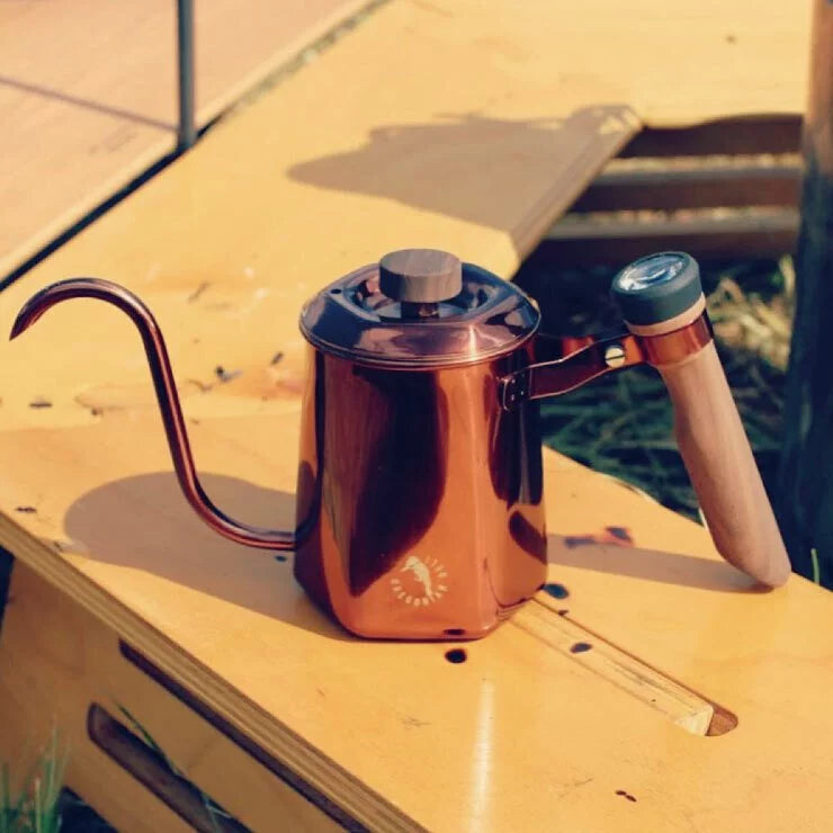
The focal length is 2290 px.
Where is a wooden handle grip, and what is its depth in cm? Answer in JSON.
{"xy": [725, 467], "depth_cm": 80.1}
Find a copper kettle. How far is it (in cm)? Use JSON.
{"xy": [462, 435], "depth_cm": 77.3}
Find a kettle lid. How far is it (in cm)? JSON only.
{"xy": [420, 312], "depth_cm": 76.7}
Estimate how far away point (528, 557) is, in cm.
81.9
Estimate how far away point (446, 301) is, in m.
0.778
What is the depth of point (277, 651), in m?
0.817
